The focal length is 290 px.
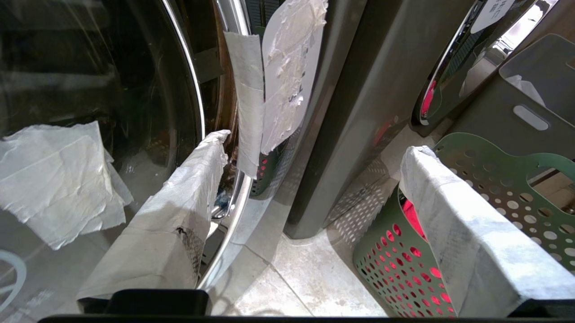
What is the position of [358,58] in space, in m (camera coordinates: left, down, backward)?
(-0.063, -0.096, -0.262)

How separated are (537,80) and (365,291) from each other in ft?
2.662

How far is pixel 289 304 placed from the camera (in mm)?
613

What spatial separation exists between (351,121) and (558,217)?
0.436 m

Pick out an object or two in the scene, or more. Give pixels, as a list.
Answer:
- basket (404, 269)

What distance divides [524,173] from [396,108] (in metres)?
0.295

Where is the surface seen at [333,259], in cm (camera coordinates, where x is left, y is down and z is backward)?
(-10.7, 21.8, -68.1)

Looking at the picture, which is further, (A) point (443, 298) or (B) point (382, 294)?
(B) point (382, 294)

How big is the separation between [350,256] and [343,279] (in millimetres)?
55

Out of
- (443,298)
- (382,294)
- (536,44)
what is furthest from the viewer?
(536,44)

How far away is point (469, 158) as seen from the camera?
1.811 ft

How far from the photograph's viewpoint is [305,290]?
24.95 inches

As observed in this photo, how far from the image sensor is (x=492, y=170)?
533mm

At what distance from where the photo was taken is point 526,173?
0.496 metres

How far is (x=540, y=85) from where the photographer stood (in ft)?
2.820

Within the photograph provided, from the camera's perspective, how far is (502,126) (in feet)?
2.307

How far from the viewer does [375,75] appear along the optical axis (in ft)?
0.940

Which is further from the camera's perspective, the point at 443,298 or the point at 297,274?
the point at 297,274
